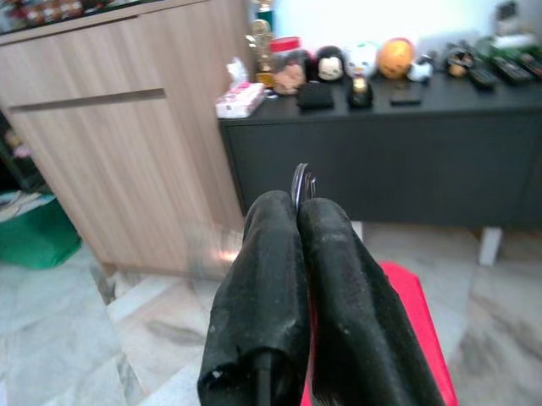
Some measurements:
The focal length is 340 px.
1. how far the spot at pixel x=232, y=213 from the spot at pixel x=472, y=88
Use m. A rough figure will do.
It's about 0.77 m.
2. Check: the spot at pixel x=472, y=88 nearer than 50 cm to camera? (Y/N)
N.
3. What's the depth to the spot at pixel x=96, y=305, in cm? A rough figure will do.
It's about 124 cm away.
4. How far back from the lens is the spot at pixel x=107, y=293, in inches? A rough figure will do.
51 in or so.
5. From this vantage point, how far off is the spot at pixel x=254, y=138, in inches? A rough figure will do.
Depth: 39 in.
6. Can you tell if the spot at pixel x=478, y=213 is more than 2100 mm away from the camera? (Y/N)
N.
